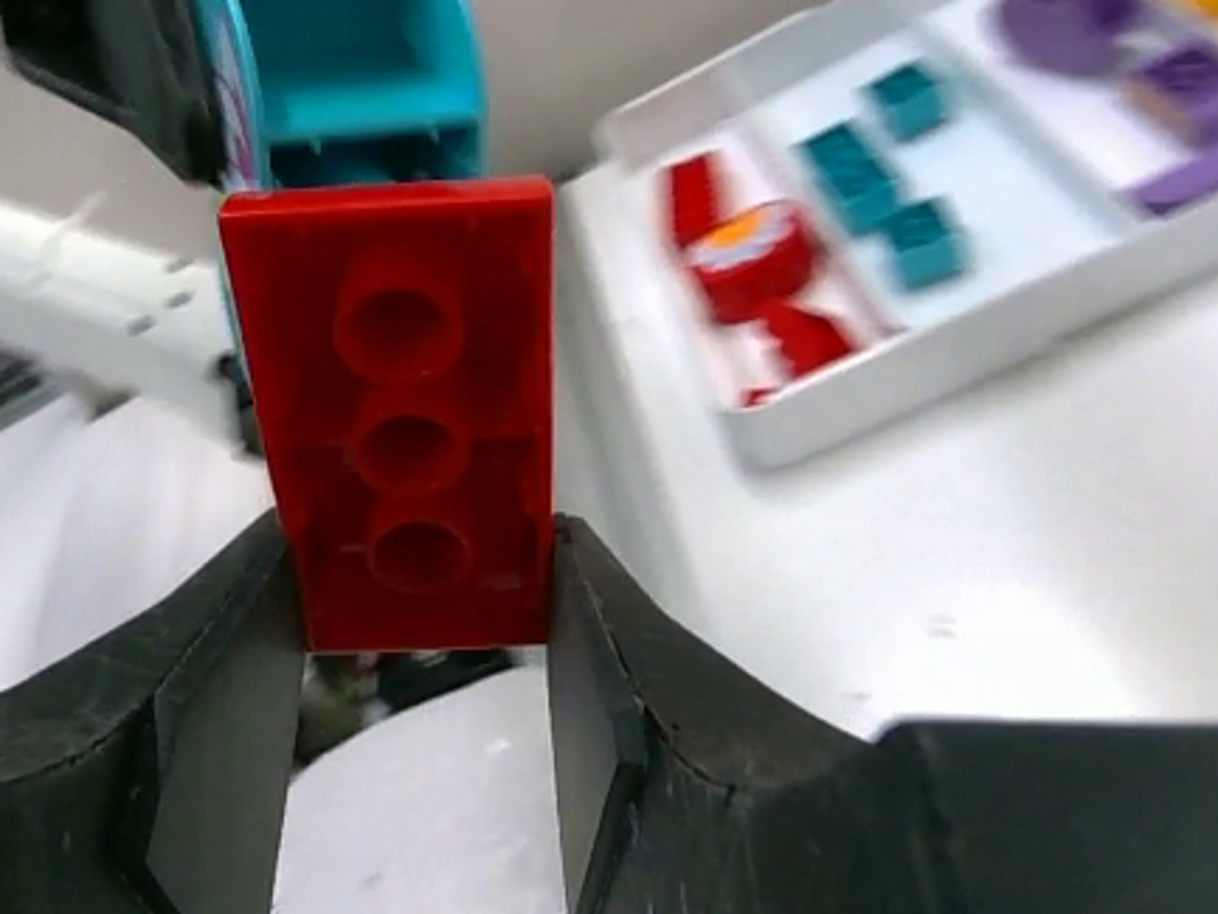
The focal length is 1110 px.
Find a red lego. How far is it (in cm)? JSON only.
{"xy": [392, 305], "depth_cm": 11.3}
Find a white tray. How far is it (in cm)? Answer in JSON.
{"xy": [1073, 125], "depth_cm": 52.0}
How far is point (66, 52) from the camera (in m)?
0.198
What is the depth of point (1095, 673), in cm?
36.4
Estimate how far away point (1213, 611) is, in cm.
35.8
